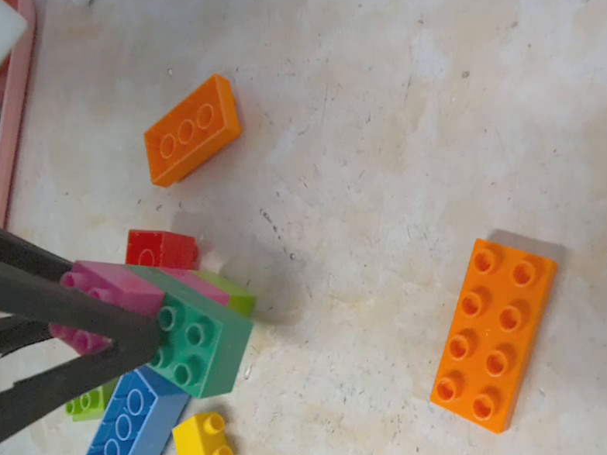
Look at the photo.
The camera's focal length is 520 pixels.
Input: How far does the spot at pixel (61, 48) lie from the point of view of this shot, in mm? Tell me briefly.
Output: Measured from the camera, the spot at pixel (61, 48) is 442 mm away.
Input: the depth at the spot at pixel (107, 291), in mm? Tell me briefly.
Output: The spot at pixel (107, 291) appears at a camera distance of 213 mm.
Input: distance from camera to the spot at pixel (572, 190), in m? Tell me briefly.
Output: Relative to the camera, the spot at pixel (572, 190) sits at a depth of 0.178 m.
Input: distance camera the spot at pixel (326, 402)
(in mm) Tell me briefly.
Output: The distance between the lens and the spot at pixel (326, 402) is 239 mm.
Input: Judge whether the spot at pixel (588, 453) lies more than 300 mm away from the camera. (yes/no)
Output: No
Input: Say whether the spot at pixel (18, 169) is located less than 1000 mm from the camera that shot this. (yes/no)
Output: Yes
